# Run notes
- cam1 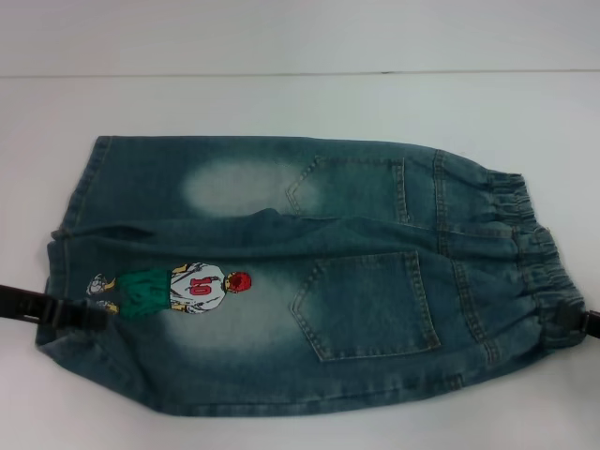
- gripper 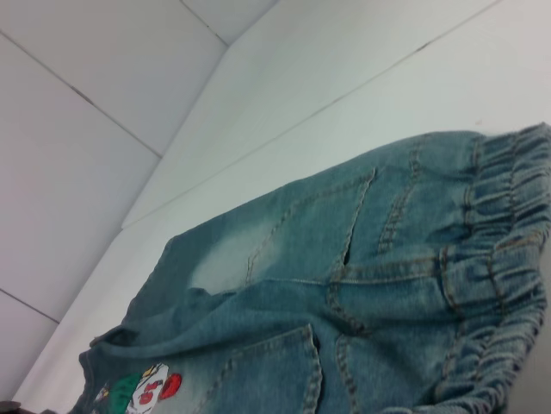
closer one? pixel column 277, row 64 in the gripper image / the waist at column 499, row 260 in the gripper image The waist at column 499, row 260 in the gripper image
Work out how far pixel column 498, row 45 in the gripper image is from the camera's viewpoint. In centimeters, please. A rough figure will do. 39 centimeters
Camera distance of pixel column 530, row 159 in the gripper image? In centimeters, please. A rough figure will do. 29 centimeters
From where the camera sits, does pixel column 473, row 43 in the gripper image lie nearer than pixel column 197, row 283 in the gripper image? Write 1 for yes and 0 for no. 1
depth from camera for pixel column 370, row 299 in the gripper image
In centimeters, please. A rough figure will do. 30 centimeters
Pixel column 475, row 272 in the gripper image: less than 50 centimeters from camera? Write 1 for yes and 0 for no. 1
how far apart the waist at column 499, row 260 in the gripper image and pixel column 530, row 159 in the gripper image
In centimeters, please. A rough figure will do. 7 centimeters
